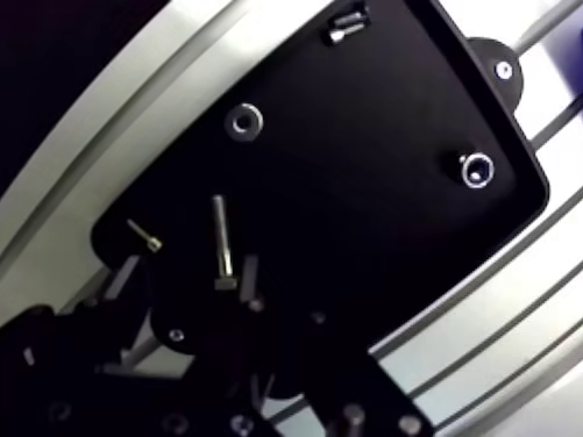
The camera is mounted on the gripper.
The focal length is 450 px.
Question: Are the camera and the spot at column 25, row 193 less than 20 inches apart? Reply YES or NO.
Answer: YES.

Question: So how far away from us is the spot at column 303, row 98 in this picture? Use a full sentence.
Answer: The image puts the spot at column 303, row 98 at a depth of 7.8 inches.

Question: So how far away from us is the spot at column 129, row 224 in this picture? Use a full sentence.
Answer: In camera coordinates, the spot at column 129, row 224 has a depth of 8.3 inches.

